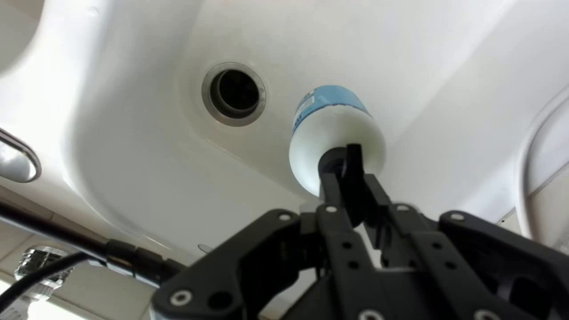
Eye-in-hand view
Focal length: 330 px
dist the surface at 317,58 to the surface at 311,151 (inches)?
=> Roughly 14.4 inches in a straight line.
Let me know whether the surface at 534,239 is farther from the camera than 30 inches. Yes or no?
=> No
I'd like the distance from the camera to the surface at 291,18. [inches]
=> About 19.6 inches from the camera.
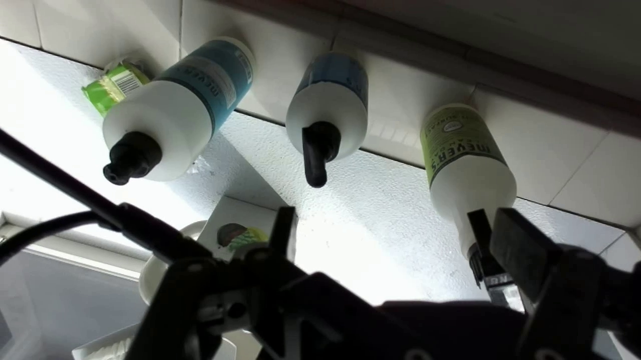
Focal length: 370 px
dist the surface at 309,101 to the surface at 111,42 (inches)?
=> Roughly 10.2 inches in a straight line.
Let me know whether the surface at 167,135 is farther from the camera than 5.7 inches. Yes or no?
=> Yes
I'd like the distance from the camera to the surface at 131,295. [inches]
=> About 26.0 inches from the camera.
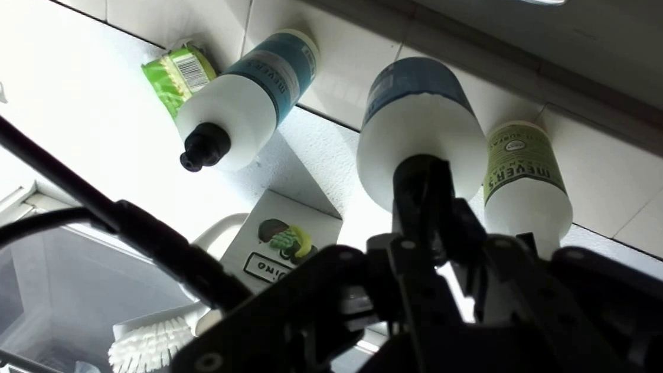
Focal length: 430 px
dist the surface at 192,35 to the surface at 575,32 (inches)?
=> Roughly 16.3 inches in a straight line.
Let me know whether the surface at 514,65 is farther from the camera than 50 inches. Yes or no?
=> No
I'd like the distance from the camera to the surface at 571,165. [inches]
=> About 17.5 inches from the camera.
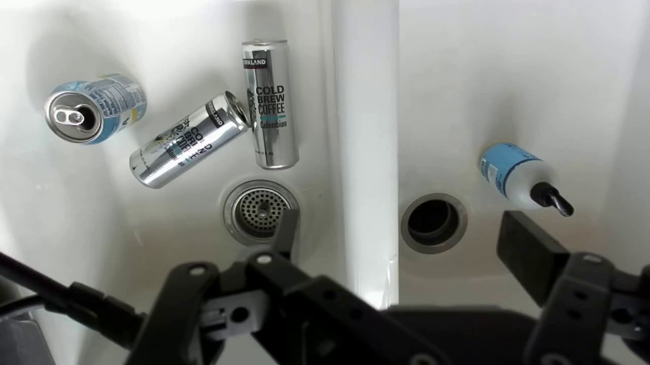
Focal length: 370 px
dist the surface at 451,265 to the surface at 45,255 (inches)?
=> Roughly 25.5 inches in a straight line.
Let me know whether the surface at 451,265 is farther from the camera than 10 inches. Yes or no?
=> Yes
I'd like the distance from the camera to the surface at 273,274. [inches]
=> About 4.3 inches from the camera.
